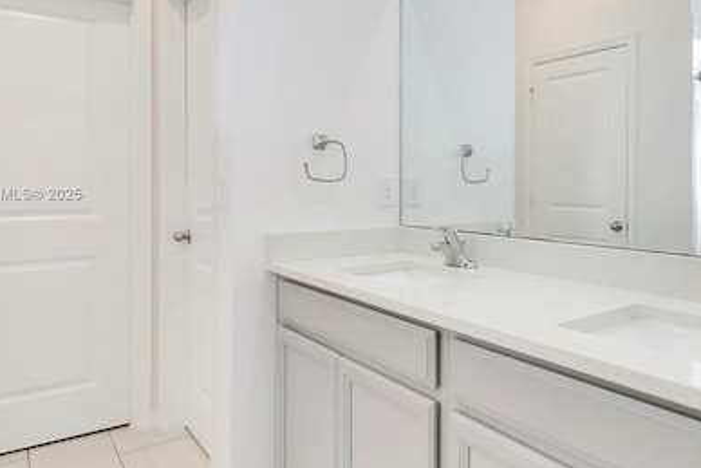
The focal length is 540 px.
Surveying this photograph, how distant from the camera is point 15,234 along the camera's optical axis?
249 cm

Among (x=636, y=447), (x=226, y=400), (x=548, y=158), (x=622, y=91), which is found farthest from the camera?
(x=226, y=400)

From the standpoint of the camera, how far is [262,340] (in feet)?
6.22

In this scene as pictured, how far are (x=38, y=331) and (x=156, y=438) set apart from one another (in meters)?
0.69

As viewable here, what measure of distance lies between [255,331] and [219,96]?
79 centimetres

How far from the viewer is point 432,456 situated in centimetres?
123

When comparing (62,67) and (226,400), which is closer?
(226,400)

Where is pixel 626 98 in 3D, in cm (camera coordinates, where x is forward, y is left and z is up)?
(133, -74, 36)

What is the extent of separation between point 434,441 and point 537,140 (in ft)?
3.15

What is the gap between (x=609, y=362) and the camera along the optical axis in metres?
0.77

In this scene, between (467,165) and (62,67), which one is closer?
(467,165)

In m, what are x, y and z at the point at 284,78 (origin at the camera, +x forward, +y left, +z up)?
(1.86, 0.22, 0.54)

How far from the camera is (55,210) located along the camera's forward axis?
100 inches

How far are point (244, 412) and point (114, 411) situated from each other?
1124 millimetres

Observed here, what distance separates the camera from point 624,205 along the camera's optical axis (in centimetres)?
135

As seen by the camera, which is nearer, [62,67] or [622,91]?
[622,91]

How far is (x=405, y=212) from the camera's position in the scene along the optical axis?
215 cm

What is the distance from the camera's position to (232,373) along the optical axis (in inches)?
73.5

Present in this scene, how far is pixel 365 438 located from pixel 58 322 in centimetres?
174

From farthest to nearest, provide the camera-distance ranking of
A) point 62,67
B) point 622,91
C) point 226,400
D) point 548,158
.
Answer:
point 62,67 → point 226,400 → point 548,158 → point 622,91

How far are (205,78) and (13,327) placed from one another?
1323 millimetres

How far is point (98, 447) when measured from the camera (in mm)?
2567

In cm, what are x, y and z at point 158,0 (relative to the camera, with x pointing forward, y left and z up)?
(256, 87, 109)
